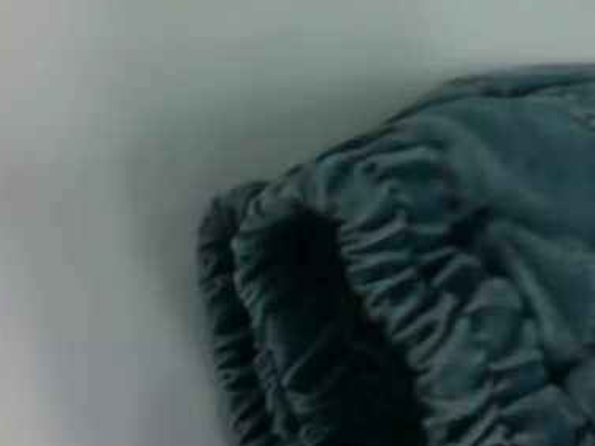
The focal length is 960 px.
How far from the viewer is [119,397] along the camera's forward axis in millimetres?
210

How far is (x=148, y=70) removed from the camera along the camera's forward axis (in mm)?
248

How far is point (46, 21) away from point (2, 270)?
6.7cm

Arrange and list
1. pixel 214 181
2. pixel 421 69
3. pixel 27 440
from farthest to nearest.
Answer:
1. pixel 421 69
2. pixel 214 181
3. pixel 27 440

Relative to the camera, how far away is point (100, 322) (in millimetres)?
214

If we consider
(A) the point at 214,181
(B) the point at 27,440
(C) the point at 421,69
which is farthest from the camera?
(C) the point at 421,69

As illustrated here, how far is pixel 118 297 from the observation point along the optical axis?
219mm

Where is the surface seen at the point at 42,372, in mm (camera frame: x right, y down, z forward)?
(-54, 31, 203)

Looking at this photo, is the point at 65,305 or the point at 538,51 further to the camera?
the point at 538,51

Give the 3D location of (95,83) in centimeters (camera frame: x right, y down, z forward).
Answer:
(-5.0, -3.5, 23.8)

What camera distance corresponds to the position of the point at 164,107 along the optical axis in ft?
0.808

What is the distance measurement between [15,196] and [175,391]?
0.057 metres

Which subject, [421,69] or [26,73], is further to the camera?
[421,69]

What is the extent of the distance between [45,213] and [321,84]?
0.315 ft

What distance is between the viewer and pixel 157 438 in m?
0.210

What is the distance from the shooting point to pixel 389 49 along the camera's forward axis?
29.9 centimetres

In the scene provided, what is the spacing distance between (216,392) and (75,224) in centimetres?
5.0

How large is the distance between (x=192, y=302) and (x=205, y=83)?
0.063m

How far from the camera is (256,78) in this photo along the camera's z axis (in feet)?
0.873

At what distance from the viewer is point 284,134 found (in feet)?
0.867

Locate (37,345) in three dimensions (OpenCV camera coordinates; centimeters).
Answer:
(-5.5, 2.6, 20.5)

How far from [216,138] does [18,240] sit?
62 mm

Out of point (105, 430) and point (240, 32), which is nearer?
point (105, 430)
